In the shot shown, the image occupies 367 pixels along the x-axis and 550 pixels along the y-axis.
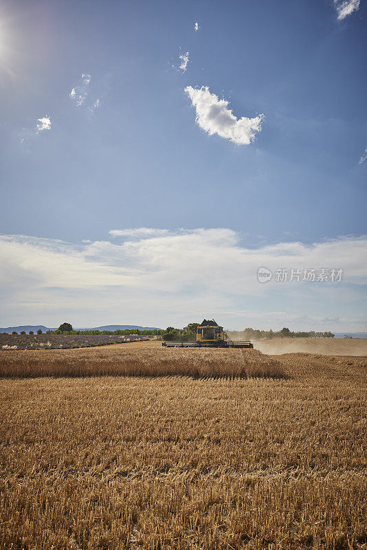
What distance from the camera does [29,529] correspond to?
3.91 meters

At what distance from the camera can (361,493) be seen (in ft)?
15.8

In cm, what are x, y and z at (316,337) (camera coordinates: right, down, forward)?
(2939, 1374, 6619)

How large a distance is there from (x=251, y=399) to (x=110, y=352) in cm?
1693

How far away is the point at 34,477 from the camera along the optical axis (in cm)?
543

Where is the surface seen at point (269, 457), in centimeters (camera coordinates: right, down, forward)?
(178, 380, 624)

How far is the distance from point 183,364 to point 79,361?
684cm

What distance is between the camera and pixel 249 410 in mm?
9398

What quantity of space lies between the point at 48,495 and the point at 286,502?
3.66m

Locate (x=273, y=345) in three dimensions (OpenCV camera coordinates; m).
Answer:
(15.58, 12.14, 51.62)

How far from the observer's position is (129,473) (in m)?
5.51

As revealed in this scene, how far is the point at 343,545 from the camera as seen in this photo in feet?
12.4

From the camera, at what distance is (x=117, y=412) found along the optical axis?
30.0ft

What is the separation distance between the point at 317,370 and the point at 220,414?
12.0m

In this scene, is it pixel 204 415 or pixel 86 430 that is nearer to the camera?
pixel 86 430

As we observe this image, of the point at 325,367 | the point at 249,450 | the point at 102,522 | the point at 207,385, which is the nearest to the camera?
the point at 102,522

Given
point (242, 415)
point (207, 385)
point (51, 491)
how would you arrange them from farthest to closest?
point (207, 385)
point (242, 415)
point (51, 491)

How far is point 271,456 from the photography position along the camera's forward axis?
624 cm

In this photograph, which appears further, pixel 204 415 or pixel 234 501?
pixel 204 415

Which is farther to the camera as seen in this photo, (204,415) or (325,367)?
(325,367)

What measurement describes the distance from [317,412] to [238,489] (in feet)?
18.3

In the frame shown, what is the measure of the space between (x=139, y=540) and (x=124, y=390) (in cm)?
912

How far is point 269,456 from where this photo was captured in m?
6.26
